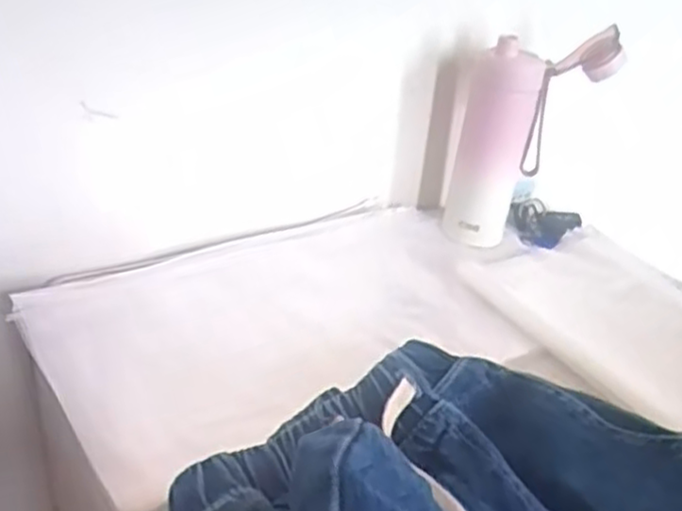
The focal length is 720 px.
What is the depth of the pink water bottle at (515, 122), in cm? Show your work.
Edge pixels: (615, 24), (461, 244)
Physical size ≈ 30.1 cm
Size in the image = √((615 - 461)² + (244 - 24)²) = 269 px
Depth = focal length × physical size / size in the image = 720 × 30.1 / 269 = 80.6 cm
